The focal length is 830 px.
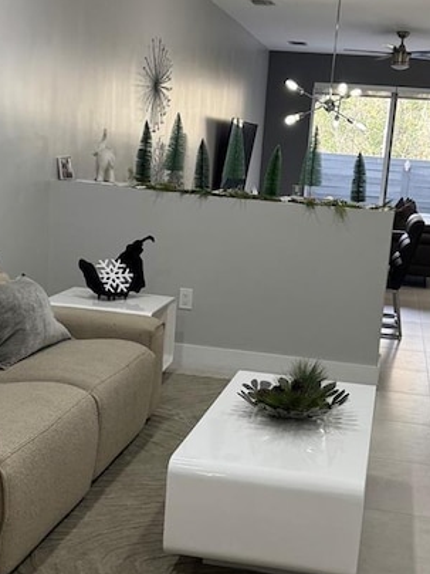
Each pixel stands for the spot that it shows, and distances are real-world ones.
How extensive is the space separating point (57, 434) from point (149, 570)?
1.77ft

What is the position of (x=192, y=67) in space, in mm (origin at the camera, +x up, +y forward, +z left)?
(2116, 8209, 211)

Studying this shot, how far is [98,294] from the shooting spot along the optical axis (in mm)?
4605

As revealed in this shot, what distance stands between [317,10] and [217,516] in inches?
282

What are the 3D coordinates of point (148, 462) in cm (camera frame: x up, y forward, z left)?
(-75, 356, 29)

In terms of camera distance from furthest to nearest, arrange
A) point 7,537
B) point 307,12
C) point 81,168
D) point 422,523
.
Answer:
point 307,12, point 81,168, point 422,523, point 7,537

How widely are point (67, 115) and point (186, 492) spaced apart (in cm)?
338

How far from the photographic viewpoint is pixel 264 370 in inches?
201

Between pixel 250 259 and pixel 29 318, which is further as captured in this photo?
pixel 250 259

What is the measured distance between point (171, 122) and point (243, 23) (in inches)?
117

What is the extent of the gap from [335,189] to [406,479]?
31.4ft

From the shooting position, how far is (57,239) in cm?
531

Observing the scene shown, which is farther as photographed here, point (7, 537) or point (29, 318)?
point (29, 318)

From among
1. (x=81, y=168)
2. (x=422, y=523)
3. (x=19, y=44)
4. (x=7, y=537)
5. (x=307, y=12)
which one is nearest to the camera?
(x=7, y=537)

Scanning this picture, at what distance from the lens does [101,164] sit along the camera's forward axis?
554 centimetres

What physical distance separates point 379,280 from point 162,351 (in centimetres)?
147

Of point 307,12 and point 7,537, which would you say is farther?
point 307,12

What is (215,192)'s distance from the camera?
5.17 meters

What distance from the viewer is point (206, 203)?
5160mm

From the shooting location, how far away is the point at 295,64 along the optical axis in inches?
493

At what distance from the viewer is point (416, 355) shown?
5994mm

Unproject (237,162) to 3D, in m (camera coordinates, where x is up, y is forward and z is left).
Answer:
(0.98, 6.65, -0.19)

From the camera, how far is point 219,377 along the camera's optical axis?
498 cm
